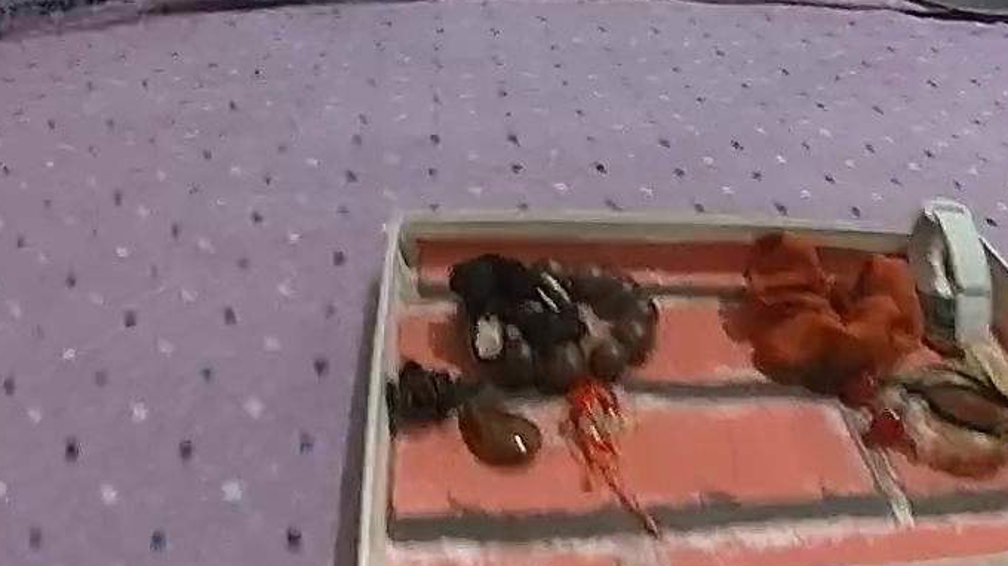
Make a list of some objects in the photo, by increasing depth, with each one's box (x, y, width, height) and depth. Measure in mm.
brown oval pendant: [458, 400, 85, 67], 364 mm
red string charm: [563, 375, 100, 163], 381 mm
rust red scrunchie: [741, 233, 184, 167], 387 mm
dark beaded bracelet: [449, 255, 209, 138], 394 mm
white wristwatch: [909, 200, 84, 151], 435 mm

